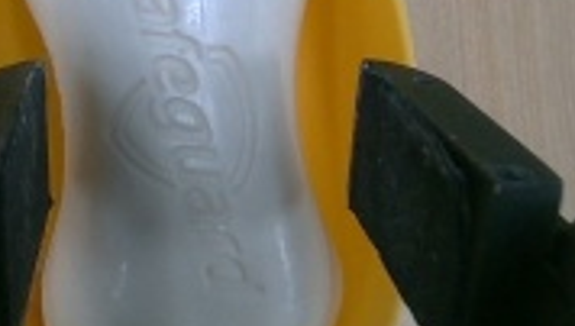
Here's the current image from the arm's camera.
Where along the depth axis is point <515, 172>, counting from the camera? 75 mm.
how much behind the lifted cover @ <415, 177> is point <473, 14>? Not in this picture.
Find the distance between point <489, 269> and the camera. 77 mm.
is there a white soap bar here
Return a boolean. True
